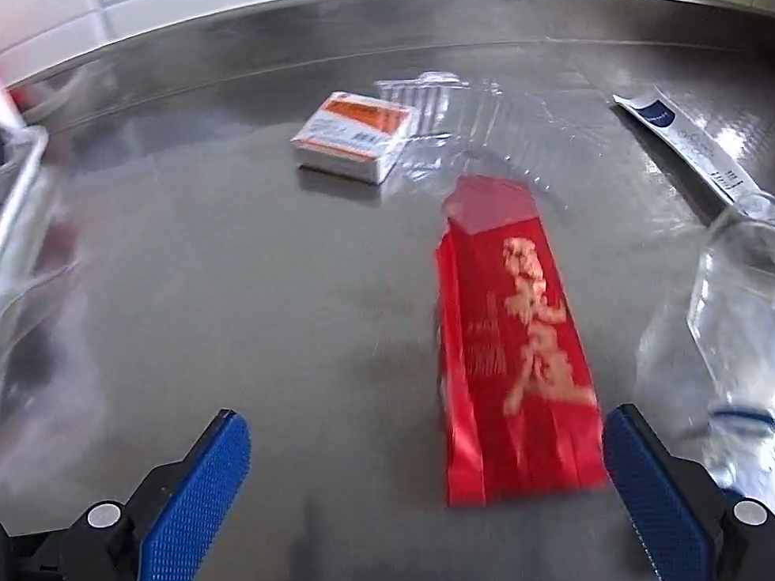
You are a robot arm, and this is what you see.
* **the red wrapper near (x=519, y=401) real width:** 4.9 centimeters
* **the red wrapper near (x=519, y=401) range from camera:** 15.1 centimeters
